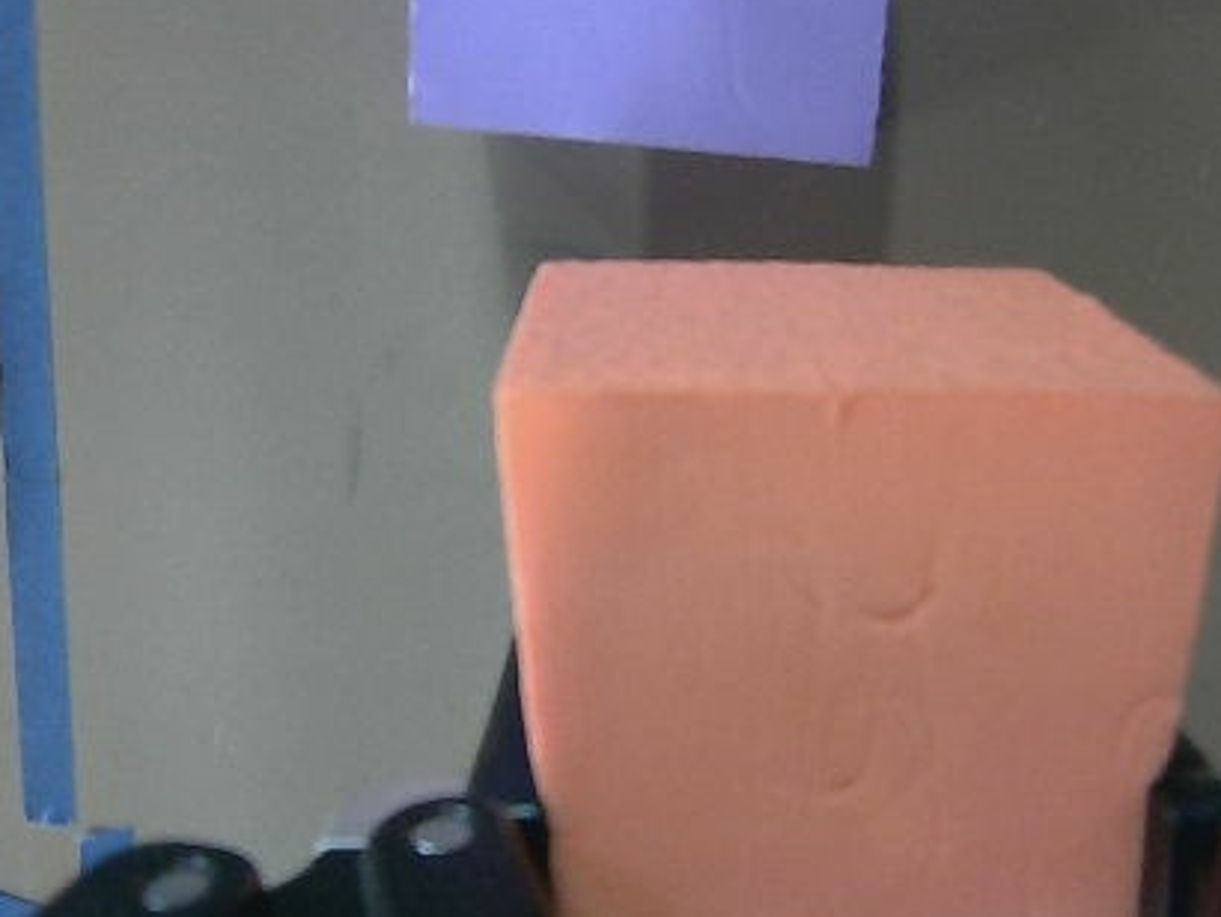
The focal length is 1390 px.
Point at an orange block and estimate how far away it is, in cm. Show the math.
Pixel: (859, 528)
Opposite edges: (522, 669), (1186, 669)
Size in pixels = 1186 - 522 = 664 px
True size ≈ 5.4 cm
Distance from the camera = focal length * true size / size in pixels = 1390 * 5.4 / 664 = 11.3 cm
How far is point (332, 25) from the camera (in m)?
0.237
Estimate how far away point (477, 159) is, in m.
0.241
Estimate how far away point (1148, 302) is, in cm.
24.4
